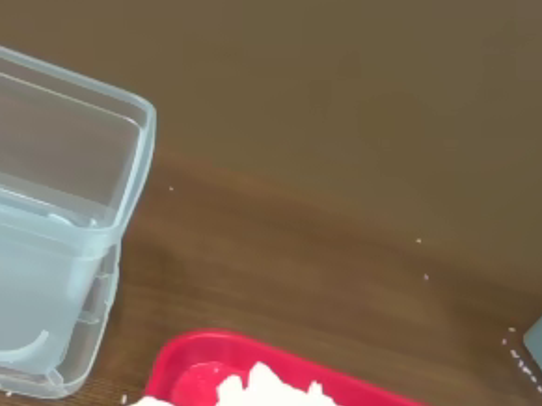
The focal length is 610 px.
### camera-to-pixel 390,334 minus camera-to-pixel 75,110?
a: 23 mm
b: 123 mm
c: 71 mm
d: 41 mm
c

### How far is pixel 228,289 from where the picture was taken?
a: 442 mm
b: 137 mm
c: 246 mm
a

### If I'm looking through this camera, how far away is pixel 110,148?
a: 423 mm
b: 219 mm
a

